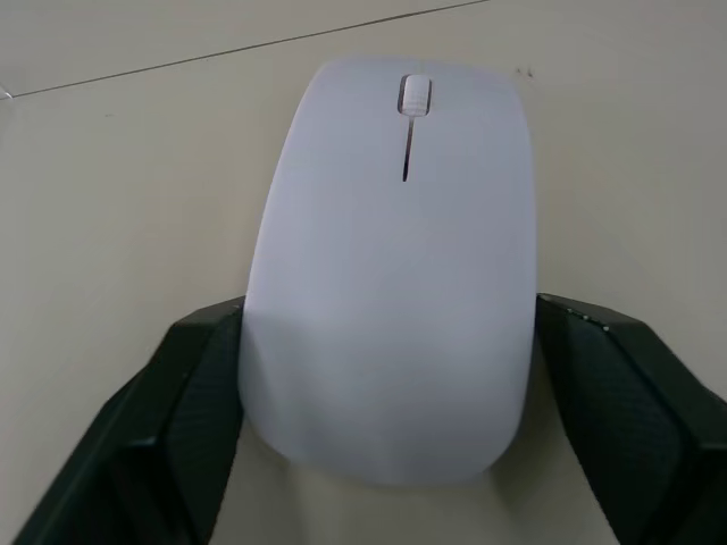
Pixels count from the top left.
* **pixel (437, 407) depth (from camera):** 8.0 cm
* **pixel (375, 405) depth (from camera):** 8.1 cm
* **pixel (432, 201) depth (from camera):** 9.3 cm
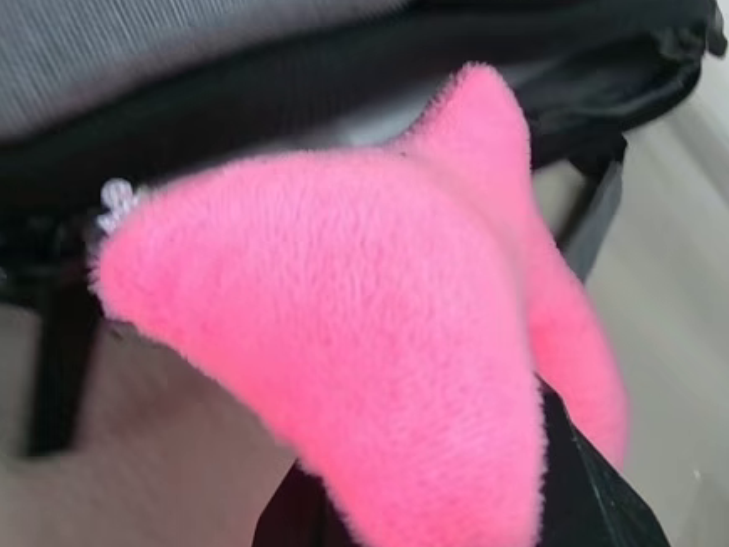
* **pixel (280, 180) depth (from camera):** 6.3 cm
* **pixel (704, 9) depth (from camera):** 19.0 cm
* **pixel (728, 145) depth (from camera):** 35.5 cm
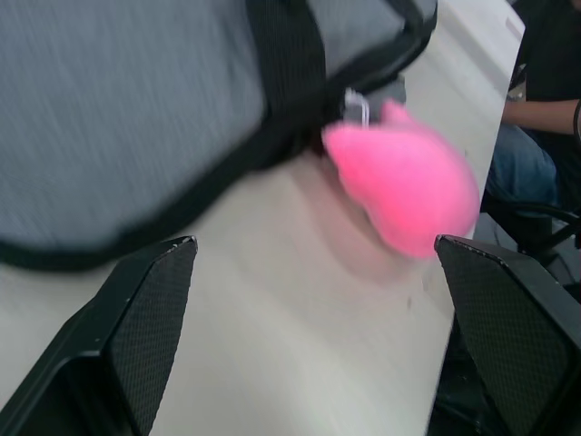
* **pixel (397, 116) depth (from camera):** 22.3 cm
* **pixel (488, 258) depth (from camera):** 7.8 cm
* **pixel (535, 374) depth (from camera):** 6.3 cm
